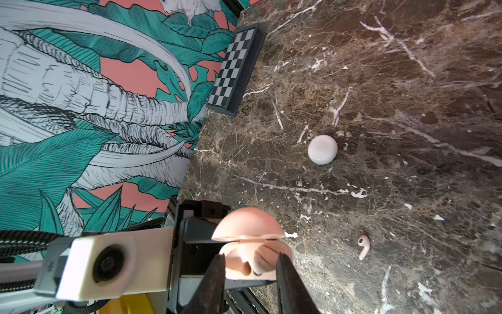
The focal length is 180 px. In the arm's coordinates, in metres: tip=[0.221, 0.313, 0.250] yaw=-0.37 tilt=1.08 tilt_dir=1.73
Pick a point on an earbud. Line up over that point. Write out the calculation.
Earbud: at (363, 241)
Where the gripper would land: (265, 261)
Error right in the picture ≈ 0.011 m
Error up in the picture ≈ 0.010 m
Picture right, in the arm's axes = (cos(yaw), sin(yaw)) = (cos(-0.37), sin(-0.37)) = (0.932, -0.362)
Picture up, in the arm's axes = (-sin(yaw), cos(yaw)) = (0.362, 0.932)
Move = error right · picture right + error up · picture up = 0.011 · (0.932, -0.362) + 0.010 · (0.362, 0.932) = (0.014, 0.005) m
Goal = tip + move = (0.221, 0.313) + (0.014, 0.005) = (0.235, 0.318) m
Length of the move = √(0.014² + 0.005²) = 0.015 m
Lined up before the move (within 0.02 m)? 0.015 < 0.02, so yes
